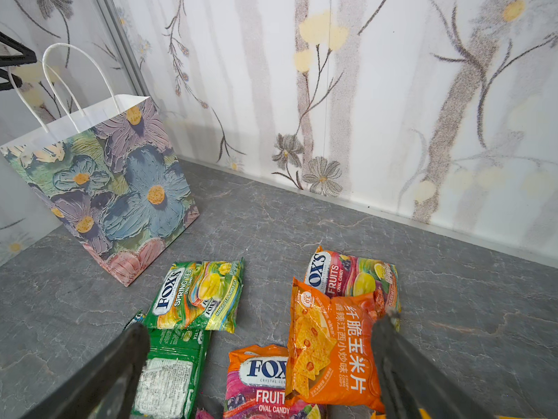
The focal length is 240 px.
**How far away from the fingertips is the orange chip pouch @ column 330, row 355 in centimeters? Digits only.**
24.7

